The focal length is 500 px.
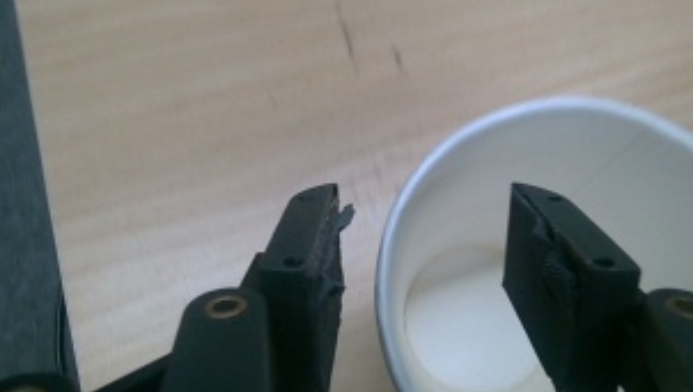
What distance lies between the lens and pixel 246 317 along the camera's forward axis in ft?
0.223

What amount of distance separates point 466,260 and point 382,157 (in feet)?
0.196

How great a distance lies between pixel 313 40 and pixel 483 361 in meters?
0.168

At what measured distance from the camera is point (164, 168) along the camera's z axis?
229mm

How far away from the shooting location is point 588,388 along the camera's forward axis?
0.248ft

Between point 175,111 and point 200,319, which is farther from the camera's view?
point 175,111

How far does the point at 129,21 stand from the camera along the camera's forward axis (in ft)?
0.827

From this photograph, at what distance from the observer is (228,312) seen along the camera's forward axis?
69 mm

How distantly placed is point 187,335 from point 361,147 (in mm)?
172

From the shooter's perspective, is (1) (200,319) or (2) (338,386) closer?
(1) (200,319)

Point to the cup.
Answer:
[678, 221]

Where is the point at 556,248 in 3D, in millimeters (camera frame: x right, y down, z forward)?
(35, 9, 82)

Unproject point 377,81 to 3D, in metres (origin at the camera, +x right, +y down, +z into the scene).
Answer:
(0.015, -0.055, 0.239)

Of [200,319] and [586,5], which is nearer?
[200,319]

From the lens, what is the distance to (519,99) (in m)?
0.235

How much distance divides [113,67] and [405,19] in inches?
5.66

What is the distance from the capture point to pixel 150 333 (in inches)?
8.17

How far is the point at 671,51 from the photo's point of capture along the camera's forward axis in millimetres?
241
